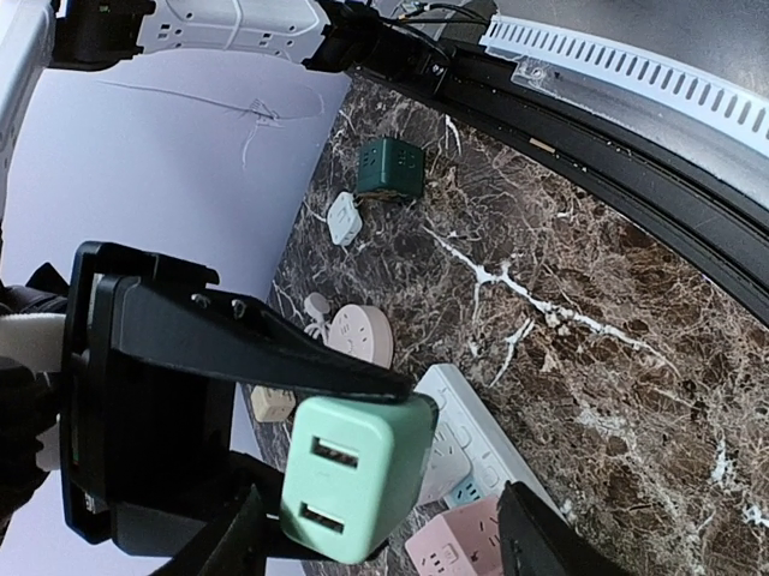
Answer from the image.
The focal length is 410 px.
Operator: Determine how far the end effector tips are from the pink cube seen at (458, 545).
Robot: It's 7.5 in.
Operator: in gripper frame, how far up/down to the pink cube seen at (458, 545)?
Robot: It's 6.4 in down in the gripper's frame.
